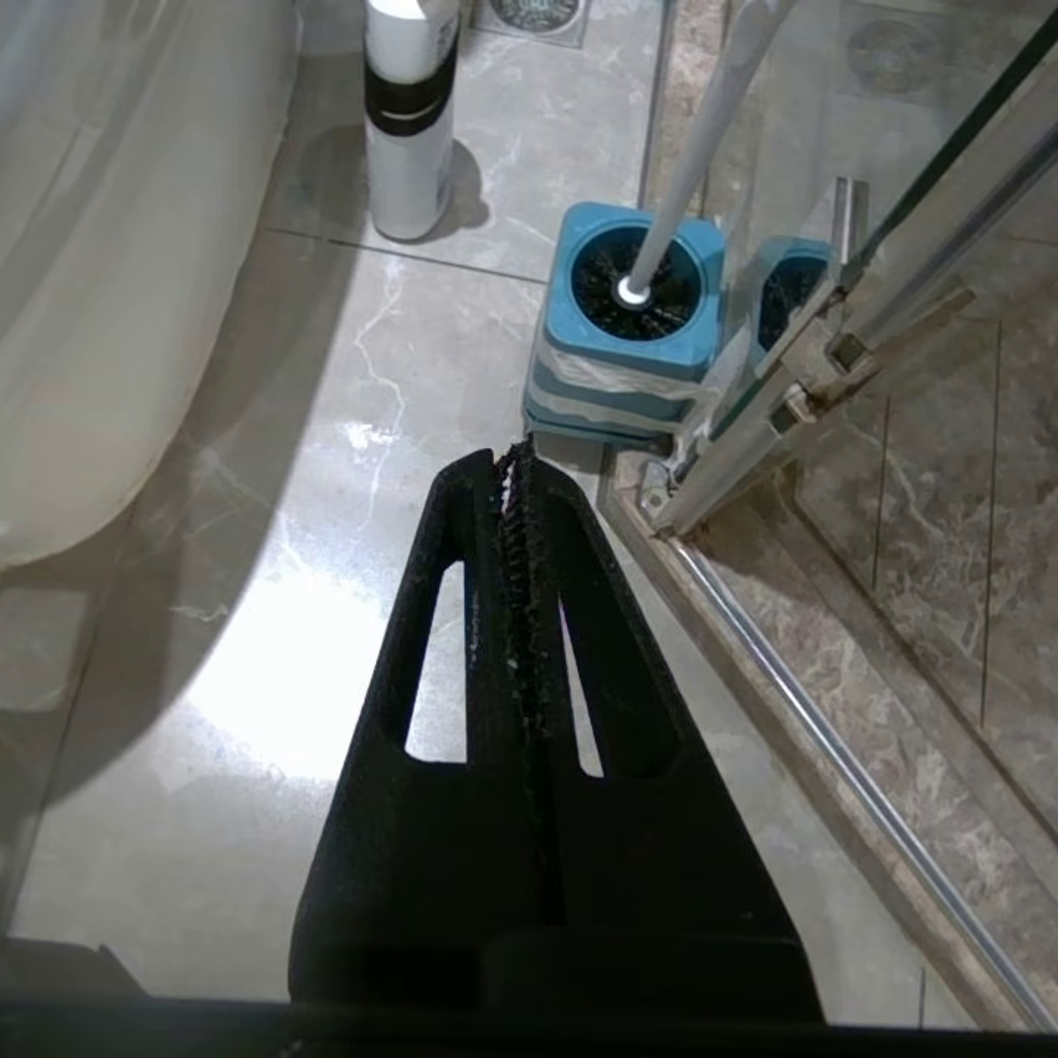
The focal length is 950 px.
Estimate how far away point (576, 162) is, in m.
0.76
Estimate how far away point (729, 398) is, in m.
0.51
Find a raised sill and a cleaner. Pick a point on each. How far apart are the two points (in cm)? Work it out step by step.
Raised sill: pixel (860, 795), depth ≈ 58.0 cm
Cleaner: pixel (406, 149), depth ≈ 63.3 cm
Gap in the image plane ≈ 50.3 cm
Depth gap = 63.3 - 58.0 = 5.3 cm
Total distance = sqrt(gap in the image plane^2 + depth gap^2) = sqrt(50.3^2 + 5.3^2) = 50.6 cm
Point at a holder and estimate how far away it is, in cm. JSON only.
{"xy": [625, 354], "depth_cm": 53.7}
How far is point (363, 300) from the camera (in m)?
0.72
